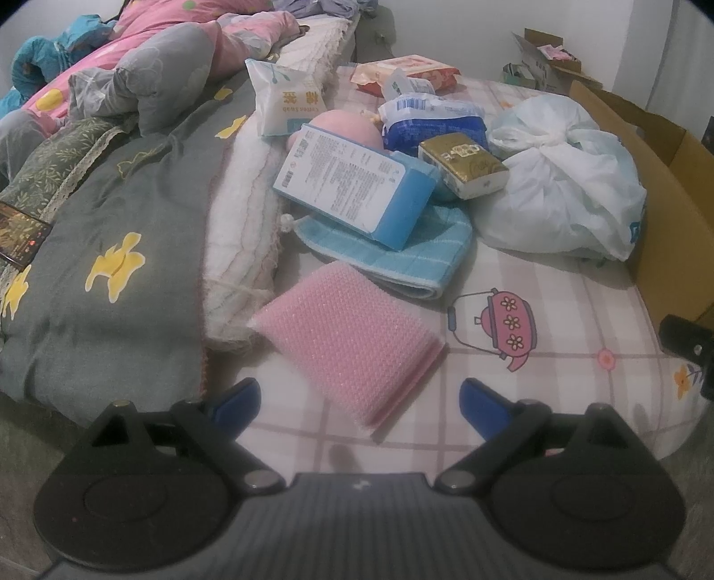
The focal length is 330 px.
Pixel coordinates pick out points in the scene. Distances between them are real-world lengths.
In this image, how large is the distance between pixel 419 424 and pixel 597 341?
0.178m

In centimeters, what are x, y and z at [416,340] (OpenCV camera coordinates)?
(3.8, 2.2, 22.4)

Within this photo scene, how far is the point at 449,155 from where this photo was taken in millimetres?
276

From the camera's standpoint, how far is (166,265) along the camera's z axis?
0.713ft

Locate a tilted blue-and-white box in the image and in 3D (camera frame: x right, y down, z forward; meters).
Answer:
(352,188), at (-0.006, -0.102, 0.275)

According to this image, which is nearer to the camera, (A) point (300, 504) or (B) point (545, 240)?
(A) point (300, 504)

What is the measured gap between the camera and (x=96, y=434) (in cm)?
6.6

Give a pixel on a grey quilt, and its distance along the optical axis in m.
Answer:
(111, 232), 0.259 m

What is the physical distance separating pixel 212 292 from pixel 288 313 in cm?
5.6

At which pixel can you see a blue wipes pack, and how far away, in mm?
[433,120], 325 mm

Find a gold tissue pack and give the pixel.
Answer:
[464,164]

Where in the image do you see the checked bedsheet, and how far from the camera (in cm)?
[557,370], 22.8 cm

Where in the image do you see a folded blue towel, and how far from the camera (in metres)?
(419, 263), 0.262 metres

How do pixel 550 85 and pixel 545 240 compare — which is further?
pixel 550 85

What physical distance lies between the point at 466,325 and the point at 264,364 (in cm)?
15.8

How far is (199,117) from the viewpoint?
406 millimetres

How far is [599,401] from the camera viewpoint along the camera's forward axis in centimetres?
21.0

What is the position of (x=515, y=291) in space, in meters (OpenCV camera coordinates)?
(0.137, -0.014, 0.272)

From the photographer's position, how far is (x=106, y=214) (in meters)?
0.290

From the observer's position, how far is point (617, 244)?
23.3 cm

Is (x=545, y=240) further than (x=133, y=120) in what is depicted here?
No

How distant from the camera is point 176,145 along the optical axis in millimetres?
359

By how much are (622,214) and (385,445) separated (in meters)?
0.273
